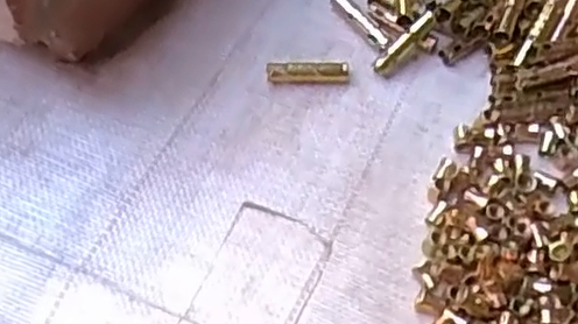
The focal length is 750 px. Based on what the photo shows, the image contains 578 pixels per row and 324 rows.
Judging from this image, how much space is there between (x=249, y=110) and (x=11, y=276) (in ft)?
0.42

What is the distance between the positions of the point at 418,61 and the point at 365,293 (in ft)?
0.43

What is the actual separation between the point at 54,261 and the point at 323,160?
4.91 inches

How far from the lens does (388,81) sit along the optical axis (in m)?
0.37

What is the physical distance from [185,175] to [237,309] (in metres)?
0.07

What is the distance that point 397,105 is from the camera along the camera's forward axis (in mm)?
366

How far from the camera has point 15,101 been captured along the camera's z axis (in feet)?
1.15

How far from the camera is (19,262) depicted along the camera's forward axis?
31.0 cm

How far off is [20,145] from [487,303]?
8.37 inches

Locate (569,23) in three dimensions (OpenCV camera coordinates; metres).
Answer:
(0.140, -0.069, 0.371)

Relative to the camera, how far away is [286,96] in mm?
364

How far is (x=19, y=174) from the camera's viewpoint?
1.084ft

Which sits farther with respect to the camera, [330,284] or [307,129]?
[307,129]

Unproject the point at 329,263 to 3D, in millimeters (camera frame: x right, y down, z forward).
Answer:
(17, 43, 320)

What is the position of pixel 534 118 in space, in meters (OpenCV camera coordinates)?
(0.118, -0.021, 0.359)

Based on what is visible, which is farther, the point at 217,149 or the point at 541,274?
the point at 217,149

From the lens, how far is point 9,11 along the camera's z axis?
27.8 centimetres

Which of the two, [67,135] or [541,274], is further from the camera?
[67,135]

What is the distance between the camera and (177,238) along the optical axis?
0.32 metres

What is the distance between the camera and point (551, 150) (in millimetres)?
351

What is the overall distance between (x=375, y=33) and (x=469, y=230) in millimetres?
117
